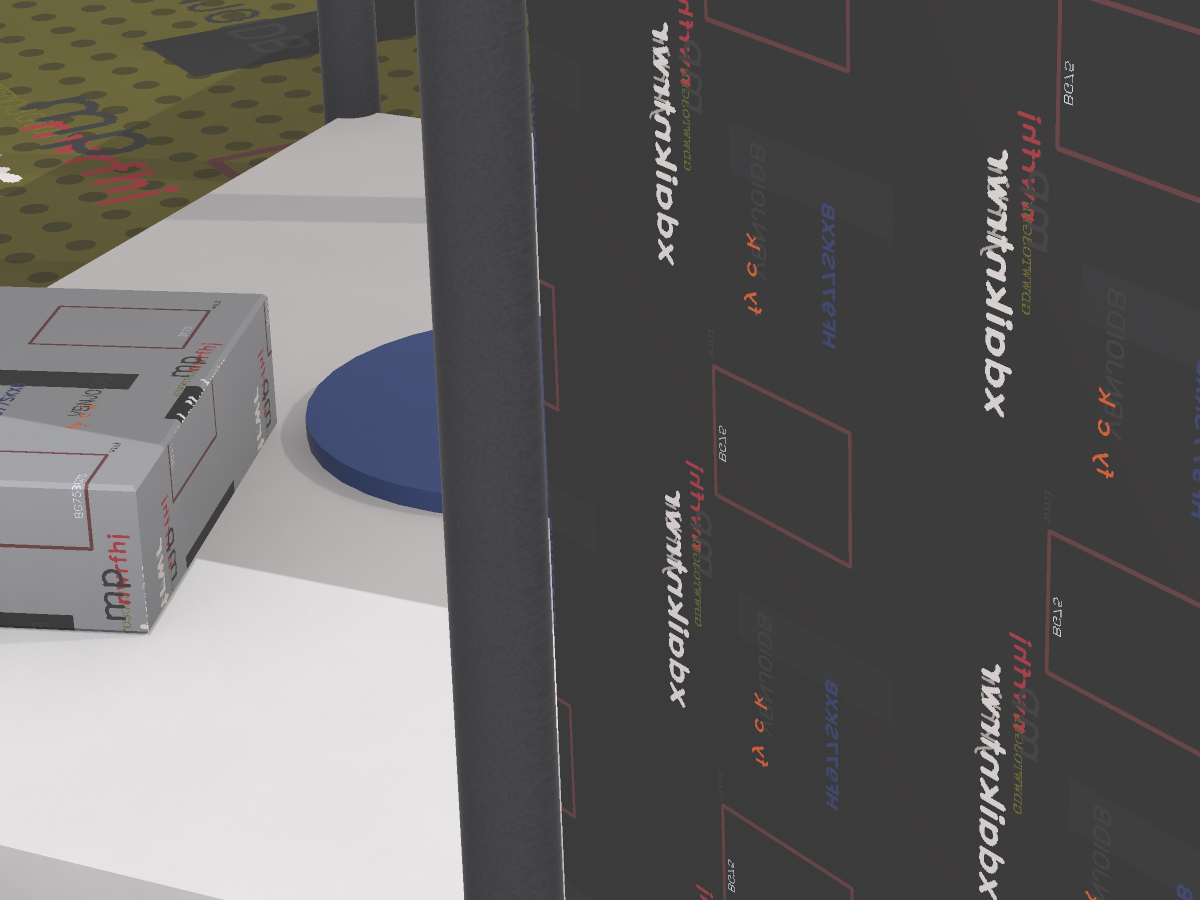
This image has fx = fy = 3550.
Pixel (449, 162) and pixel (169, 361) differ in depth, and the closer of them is pixel (449, 162).
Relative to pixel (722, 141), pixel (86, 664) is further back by 22.6 centimetres.
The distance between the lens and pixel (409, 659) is 58.1 centimetres.
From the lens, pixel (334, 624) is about 59.4 centimetres away.
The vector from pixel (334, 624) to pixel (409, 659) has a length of 1.9 centimetres.
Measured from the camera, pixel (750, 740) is 38.2 centimetres away.
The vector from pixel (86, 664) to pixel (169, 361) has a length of 7.0 centimetres.
